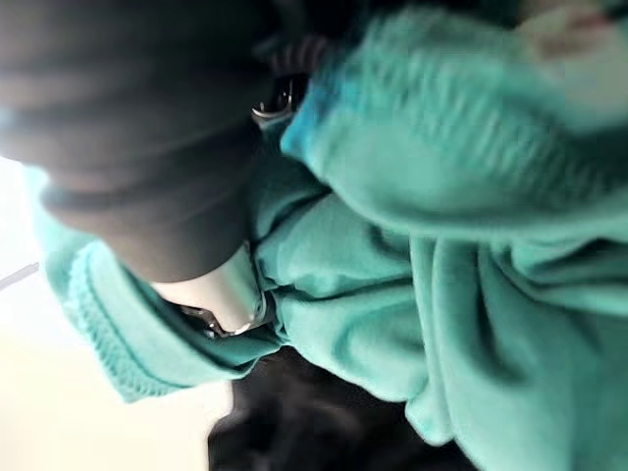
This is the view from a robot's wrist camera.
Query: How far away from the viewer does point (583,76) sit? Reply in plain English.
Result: The distance from the camera to point (583,76) is 7.7 cm.
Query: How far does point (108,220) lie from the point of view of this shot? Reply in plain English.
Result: Seen from the camera, point (108,220) lies at a depth of 7.9 cm.
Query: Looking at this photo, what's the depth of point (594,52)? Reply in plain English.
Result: The estimated depth of point (594,52) from the camera is 7.5 cm.
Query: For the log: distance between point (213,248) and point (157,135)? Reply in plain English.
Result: The estimated distance from point (157,135) to point (213,248) is 4.1 cm.
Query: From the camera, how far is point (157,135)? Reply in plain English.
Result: Point (157,135) has a depth from the camera of 6.4 cm.
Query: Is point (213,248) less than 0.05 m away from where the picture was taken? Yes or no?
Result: No.
